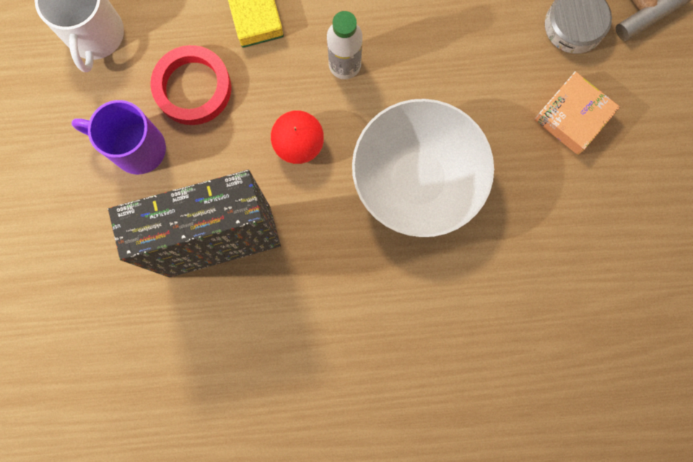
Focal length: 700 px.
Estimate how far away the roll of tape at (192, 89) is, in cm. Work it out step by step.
True span ≈ 11.1 cm
Edge pixels: (173, 50), (208, 121)
Span in pixels = √((208 − 173)² + (121 − 50)²) = 79 px
Depth = focal length × true span / span in pixels = 700 × 11.1 / 79 = 98.4 cm
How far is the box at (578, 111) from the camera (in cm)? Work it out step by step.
True span ≈ 8.5 cm
Edge pixels: (556, 137), (597, 89)
Span in pixels = √((597 − 556)² + (137 − 89)²) = 63 px
Depth = focal length × true span / span in pixels = 700 × 8.5 / 63 = 94.4 cm
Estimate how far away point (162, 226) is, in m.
0.736
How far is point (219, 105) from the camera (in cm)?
94.8
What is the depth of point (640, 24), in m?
0.964
